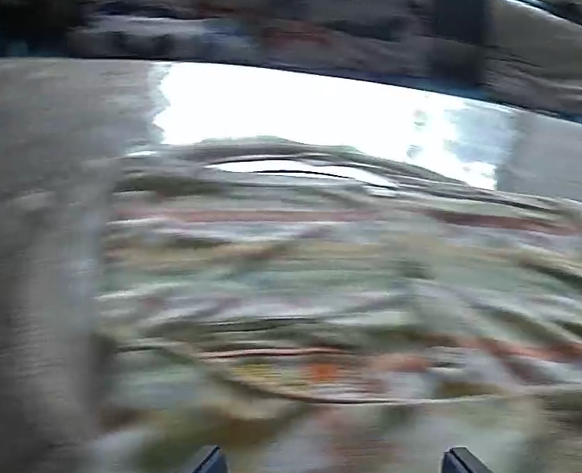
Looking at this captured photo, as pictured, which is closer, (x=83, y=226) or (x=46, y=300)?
(x=46, y=300)

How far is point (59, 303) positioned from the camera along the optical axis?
10.03 inches

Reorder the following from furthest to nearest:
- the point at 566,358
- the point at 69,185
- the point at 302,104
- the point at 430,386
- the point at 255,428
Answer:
1. the point at 302,104
2. the point at 69,185
3. the point at 566,358
4. the point at 430,386
5. the point at 255,428

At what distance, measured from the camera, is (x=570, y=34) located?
1.973m

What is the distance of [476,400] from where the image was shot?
234 millimetres

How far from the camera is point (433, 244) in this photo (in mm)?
353

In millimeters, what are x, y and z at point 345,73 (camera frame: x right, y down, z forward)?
(174, -544, 1886)

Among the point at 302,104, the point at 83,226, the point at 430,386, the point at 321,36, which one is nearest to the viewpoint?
the point at 430,386

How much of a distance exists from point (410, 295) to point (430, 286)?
0.059 ft

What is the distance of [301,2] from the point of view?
5.981 feet

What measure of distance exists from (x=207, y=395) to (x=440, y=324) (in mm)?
125

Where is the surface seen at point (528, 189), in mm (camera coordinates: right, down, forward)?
(196, -43, 458)

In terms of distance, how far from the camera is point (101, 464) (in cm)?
18.8

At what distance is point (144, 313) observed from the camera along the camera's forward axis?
0.256 metres

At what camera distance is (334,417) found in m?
0.215

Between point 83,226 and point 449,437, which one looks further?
point 83,226

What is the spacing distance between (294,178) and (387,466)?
0.787ft

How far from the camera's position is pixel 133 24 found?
1.647 m

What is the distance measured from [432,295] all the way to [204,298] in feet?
0.397

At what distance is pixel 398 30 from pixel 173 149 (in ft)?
5.540

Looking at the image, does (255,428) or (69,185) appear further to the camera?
(69,185)

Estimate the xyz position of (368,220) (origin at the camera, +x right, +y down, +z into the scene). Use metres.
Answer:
(0.048, -0.010, 0.363)

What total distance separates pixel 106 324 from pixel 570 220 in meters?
0.334
